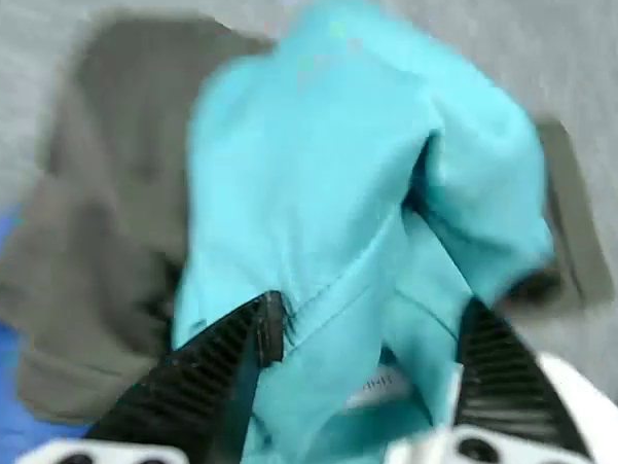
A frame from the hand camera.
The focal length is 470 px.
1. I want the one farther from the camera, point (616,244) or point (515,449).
Point (616,244).
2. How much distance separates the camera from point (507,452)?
7.3 cm.
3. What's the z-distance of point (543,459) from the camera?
7.2 cm.
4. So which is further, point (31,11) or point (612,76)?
Point (612,76).
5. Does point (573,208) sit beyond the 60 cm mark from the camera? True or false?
False.
